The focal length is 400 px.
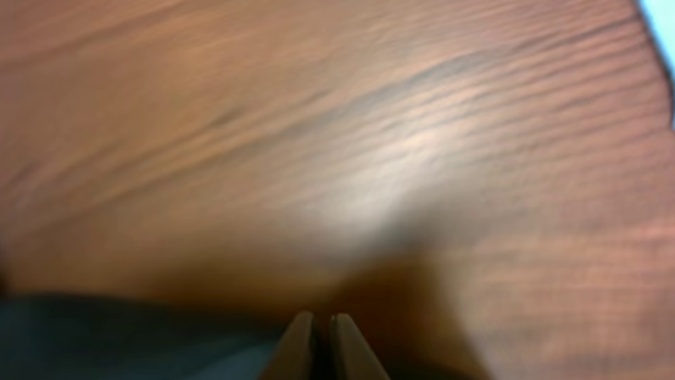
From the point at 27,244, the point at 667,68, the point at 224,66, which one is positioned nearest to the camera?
the point at 667,68

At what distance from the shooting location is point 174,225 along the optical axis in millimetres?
290

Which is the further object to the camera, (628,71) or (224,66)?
(224,66)

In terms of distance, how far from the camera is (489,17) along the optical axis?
0.253 meters

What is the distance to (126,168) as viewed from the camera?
0.300 meters

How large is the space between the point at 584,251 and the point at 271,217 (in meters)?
0.197

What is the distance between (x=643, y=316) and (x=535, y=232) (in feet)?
0.241

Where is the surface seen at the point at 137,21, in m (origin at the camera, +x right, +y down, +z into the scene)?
(-0.158, -0.133, 0.303)

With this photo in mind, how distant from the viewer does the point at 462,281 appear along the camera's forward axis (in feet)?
0.822

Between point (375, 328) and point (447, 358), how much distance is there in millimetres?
48

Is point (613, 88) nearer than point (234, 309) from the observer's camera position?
Yes

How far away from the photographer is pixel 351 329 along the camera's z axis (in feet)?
0.266

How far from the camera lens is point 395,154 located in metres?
0.261

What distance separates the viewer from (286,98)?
277mm

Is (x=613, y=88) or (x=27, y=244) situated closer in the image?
(x=613, y=88)

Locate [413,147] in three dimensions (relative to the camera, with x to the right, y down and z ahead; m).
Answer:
(0.049, -0.027, 0.259)

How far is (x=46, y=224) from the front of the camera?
1.027 ft

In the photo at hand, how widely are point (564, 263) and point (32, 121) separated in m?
0.413

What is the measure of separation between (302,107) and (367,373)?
0.229 m

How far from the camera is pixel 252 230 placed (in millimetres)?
278

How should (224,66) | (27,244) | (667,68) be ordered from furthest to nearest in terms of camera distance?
(27,244) > (224,66) > (667,68)

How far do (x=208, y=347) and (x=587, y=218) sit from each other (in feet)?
0.832

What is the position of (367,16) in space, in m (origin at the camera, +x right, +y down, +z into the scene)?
(0.020, -0.117, 0.268)
